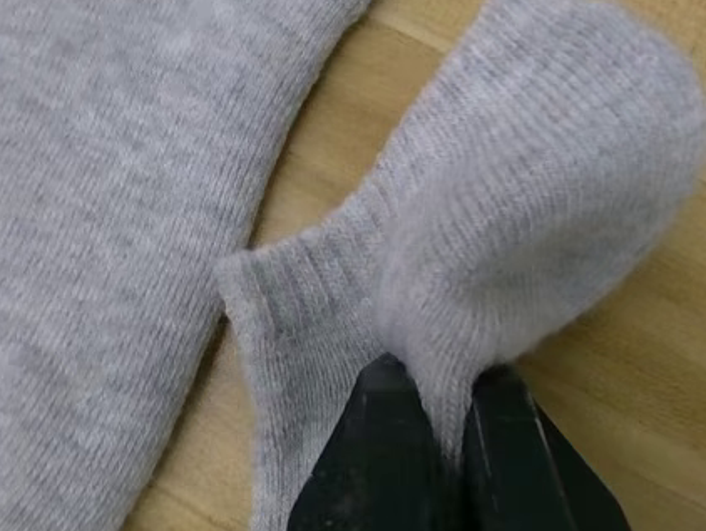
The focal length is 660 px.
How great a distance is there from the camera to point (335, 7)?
0.111 metres

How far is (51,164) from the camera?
10.6cm

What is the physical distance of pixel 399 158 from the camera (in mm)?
93

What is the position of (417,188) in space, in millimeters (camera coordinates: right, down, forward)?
(9, -10, 87)

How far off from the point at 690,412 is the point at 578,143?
0.202ft

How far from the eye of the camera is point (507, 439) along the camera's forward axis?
68 millimetres

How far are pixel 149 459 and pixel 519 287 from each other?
0.064 metres

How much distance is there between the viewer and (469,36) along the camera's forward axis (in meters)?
0.092

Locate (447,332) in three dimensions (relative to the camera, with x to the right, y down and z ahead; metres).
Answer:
(0.011, 0.008, 0.075)

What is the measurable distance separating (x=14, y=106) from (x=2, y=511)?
6.4 cm

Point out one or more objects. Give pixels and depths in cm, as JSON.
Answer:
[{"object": "outermost grey sock", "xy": [539, 183], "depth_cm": 7.4}]

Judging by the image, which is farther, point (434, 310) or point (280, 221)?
point (280, 221)

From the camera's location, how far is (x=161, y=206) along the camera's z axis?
0.105 metres

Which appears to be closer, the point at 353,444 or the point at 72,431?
the point at 353,444

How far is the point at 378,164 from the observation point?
95 mm

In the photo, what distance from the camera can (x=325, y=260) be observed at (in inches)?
3.68
